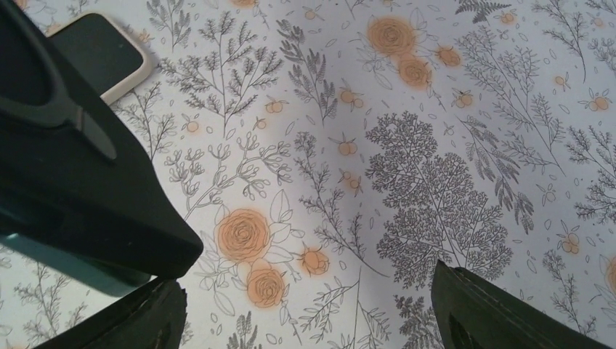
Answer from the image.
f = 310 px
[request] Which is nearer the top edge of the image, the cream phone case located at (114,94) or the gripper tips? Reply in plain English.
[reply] The cream phone case located at (114,94) is closer to the top edge than the gripper tips.
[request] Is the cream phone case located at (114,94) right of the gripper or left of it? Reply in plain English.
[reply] In the photo, the cream phone case is found to the left of the gripper.
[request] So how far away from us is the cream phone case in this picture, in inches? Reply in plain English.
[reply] The cream phone case has a depth from the camera of 9.6 inches.
